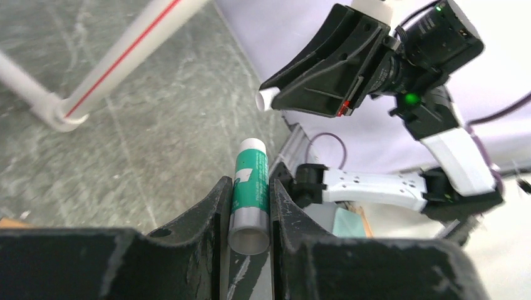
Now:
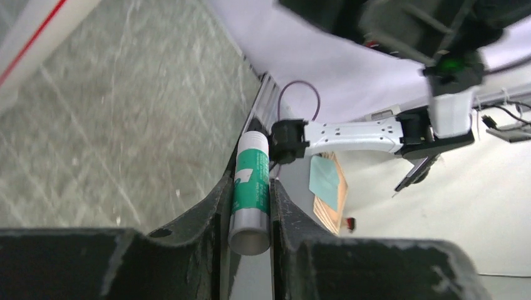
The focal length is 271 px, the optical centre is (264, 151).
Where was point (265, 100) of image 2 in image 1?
[293, 147]
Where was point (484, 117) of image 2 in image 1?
[522, 183]
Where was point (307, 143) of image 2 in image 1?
[324, 186]
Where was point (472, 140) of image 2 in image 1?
[501, 200]
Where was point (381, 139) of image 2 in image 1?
[401, 192]
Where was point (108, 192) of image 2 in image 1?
[138, 207]
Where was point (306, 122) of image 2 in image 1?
[327, 168]
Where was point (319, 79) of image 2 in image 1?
[347, 133]
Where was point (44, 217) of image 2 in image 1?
[82, 219]
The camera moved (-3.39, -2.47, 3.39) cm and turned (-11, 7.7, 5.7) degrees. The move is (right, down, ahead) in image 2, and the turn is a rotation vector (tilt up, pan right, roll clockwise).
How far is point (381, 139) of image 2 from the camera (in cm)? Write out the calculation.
In image 1: (401, 192)
Lens distortion: small
With the camera's turn undone = (401, 192) rotated by (11, -7.7, -5.7) degrees = (358, 128)
Parallax in x = 358 - 381 = -23 px
Pixels from centre = 358 - 264 = 94 px
Depth = (focal length * move right - pixels from centre * move ahead) / parallax = (271 * (-3.39) - 94 * 3.39) / (-23) = (-918.69 - 318.66) / (-23) = -1237.35 / (-23) = 53.8 cm
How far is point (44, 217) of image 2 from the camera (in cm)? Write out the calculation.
In image 1: (82, 219)
Lens distortion: small
With the camera's turn undone = (82, 219) rotated by (11, -7.7, -5.7) degrees = (38, 190)
Parallax in y = 190 - 217 = -27 px
Pixels from centre = 190 - 151 = 39 px
Depth = (focal length * move down - pixels from centre * move ahead) / parallax = (271 * (-2.47) - 39 * 3.39) / (-27) = (-669.37 - 132.21) / (-27) = -801.58 / (-27) = 29.7 cm
